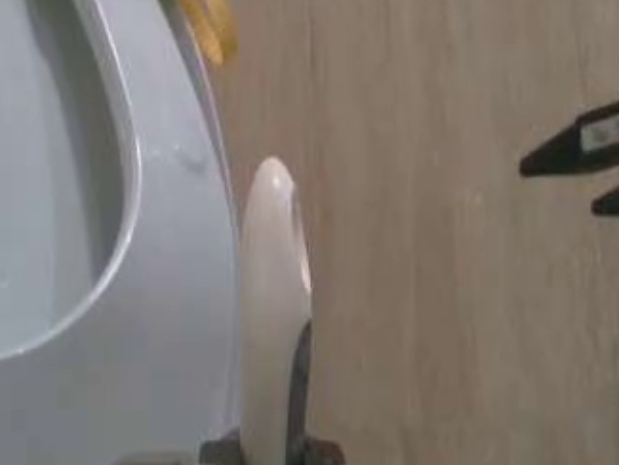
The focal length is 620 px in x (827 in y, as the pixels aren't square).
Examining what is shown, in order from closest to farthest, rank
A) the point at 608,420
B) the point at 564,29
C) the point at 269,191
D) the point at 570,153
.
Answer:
1. the point at 269,191
2. the point at 570,153
3. the point at 608,420
4. the point at 564,29

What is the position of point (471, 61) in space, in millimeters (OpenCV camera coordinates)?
(168, -136, 686)

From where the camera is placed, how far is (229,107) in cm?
89.0

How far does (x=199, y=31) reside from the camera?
498mm

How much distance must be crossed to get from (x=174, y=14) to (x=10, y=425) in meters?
0.295

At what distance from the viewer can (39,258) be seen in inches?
14.56

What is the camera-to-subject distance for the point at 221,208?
1.377 feet

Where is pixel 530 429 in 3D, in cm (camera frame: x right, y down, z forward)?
(19.9, 13.6, 58.2)

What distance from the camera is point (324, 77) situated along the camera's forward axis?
79.4cm

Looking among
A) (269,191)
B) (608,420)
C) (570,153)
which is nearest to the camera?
(269,191)

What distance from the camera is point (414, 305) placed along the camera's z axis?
66.8 cm

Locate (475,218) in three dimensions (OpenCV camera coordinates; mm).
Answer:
(164, -10, 649)

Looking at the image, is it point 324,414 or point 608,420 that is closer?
point 608,420

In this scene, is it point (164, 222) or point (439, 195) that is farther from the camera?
point (439, 195)

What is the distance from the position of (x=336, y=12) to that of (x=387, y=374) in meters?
0.354

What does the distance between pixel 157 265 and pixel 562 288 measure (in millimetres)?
397

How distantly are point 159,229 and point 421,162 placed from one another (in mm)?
395

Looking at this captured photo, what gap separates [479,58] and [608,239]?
196 mm

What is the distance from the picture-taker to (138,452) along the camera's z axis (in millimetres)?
324

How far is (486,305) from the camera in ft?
2.055

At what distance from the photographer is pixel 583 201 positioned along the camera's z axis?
597 mm

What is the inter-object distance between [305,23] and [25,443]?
0.635 metres

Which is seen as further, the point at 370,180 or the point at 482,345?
the point at 370,180
